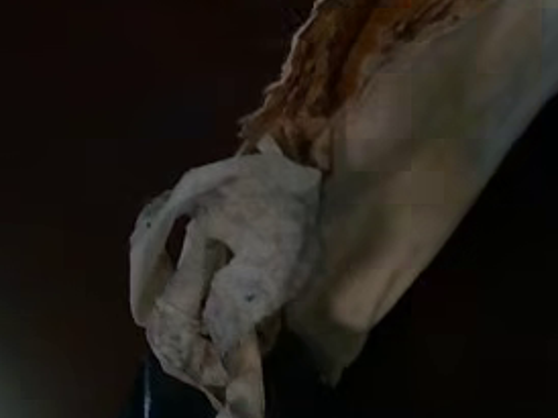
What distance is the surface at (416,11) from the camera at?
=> 3.9 in.
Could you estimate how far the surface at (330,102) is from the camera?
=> 3.9 in.
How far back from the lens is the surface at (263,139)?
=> 3.8 in.
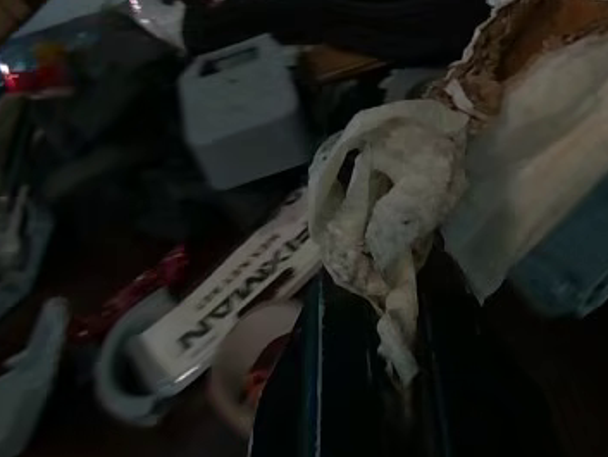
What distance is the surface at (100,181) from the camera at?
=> 12.4 in.
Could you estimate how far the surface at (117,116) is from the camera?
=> 12.0 in.
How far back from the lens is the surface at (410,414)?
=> 3.0 in.
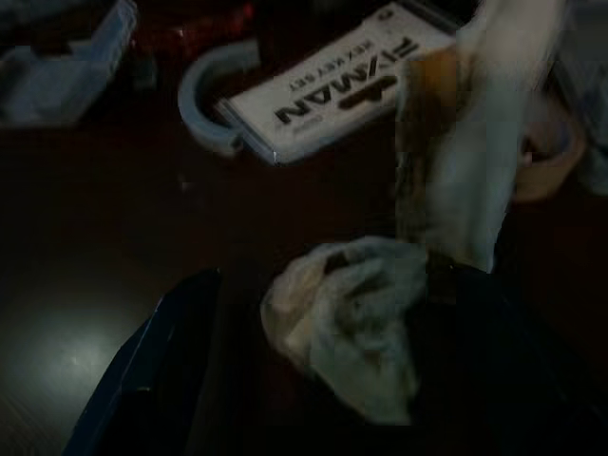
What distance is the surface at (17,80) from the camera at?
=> 7.7 in.
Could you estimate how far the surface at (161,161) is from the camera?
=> 6.4 in.
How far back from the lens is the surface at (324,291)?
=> 3.6 in.
